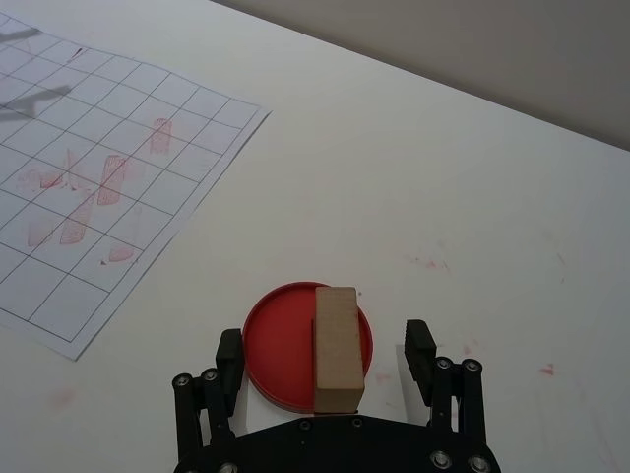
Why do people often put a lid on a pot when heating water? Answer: A lid keeps the heat in, so the water boils faster.
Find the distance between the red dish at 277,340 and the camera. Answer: 0.191 m
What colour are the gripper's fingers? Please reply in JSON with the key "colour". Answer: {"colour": "black"}
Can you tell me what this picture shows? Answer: A black gripper is positioned around a wooden block and a round red dish on a white table, with a sheet of grid paper bearing reddish marks nearby.
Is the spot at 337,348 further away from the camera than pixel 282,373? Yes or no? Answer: No
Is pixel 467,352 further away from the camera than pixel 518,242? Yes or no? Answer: No
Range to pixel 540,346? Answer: 0.213 m
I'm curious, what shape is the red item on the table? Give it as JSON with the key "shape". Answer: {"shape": "round"}
